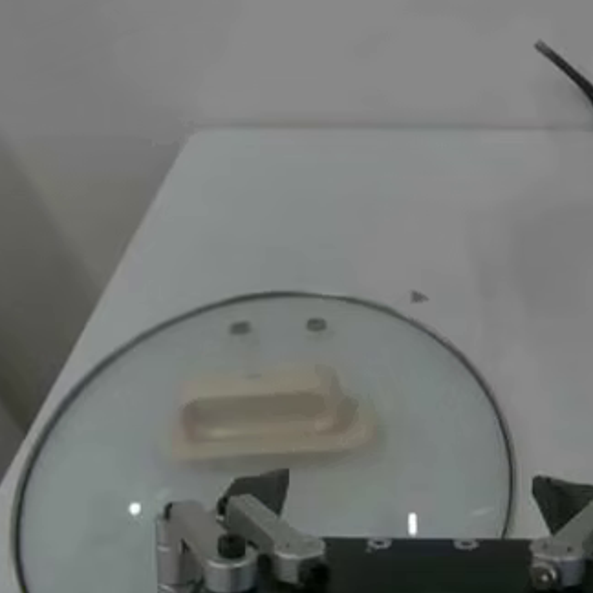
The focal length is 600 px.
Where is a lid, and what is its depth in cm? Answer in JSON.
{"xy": [297, 381], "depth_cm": 32.7}
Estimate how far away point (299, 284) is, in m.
0.471
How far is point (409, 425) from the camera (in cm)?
37.3
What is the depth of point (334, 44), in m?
0.591
